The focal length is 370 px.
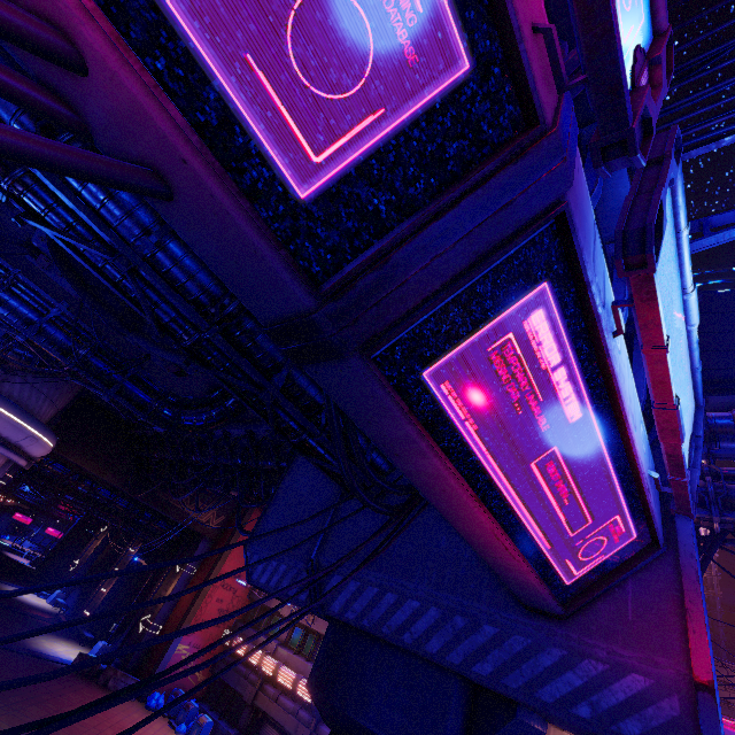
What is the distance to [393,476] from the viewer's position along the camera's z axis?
7.65 meters

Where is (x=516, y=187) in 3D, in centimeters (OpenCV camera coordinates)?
(77, -94, 191)

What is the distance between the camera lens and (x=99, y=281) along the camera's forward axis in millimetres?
9875

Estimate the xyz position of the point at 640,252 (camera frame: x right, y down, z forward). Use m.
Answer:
(1.68, -0.71, 2.26)

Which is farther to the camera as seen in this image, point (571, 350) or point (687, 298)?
point (687, 298)

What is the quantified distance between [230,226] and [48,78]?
0.84 meters

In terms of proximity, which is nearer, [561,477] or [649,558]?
[561,477]

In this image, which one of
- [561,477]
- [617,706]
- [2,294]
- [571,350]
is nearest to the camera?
[571,350]

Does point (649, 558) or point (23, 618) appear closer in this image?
point (649, 558)

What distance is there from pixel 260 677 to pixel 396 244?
30.2 meters

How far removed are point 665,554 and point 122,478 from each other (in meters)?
28.7

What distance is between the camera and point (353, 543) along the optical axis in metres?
7.04

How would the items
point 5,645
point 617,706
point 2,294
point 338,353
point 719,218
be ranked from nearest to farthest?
point 338,353 < point 617,706 < point 719,218 < point 2,294 < point 5,645

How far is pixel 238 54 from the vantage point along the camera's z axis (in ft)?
4.72

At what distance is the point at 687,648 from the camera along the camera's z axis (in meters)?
3.87

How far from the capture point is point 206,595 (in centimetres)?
2575

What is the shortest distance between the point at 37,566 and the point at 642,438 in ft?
215

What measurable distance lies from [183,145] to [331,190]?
63 cm

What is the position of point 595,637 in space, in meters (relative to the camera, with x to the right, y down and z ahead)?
(2.67, 3.17, 4.30)

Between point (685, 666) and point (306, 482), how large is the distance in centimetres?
907

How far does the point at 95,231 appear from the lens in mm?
4520

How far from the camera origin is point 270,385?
18.4ft

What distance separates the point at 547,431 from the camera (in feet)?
9.78
